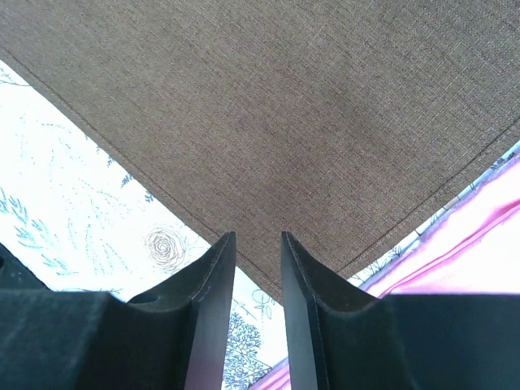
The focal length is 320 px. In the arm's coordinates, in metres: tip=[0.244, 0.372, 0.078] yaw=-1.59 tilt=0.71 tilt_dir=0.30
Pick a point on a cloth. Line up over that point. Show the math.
Cloth: pixel (326, 121)
Spot straight below the gripper: (283, 210)
Gap right in the image ≈ 0.025 m
Gap up in the image ≈ 0.055 m
Image right, in the arm's axes = (cos(yaw), sin(yaw)) = (cos(-1.59), sin(-1.59)) = (-0.019, -1.000)
Image up, in the arm's axes = (-sin(yaw), cos(yaw)) = (1.000, -0.019)
Move = gap right × image right + gap up × image up = 0.025 × (-0.019, -1.000) + 0.055 × (1.000, -0.019) = (0.055, -0.026) m
Goal = tip + move = (0.244, 0.372) + (0.055, -0.026) = (0.299, 0.346) m
Length of the move = √(0.055² + (-0.026)²) = 0.061 m
Lined up before moving (within 0.02 m)? 0.061 ≥ 0.02, so no
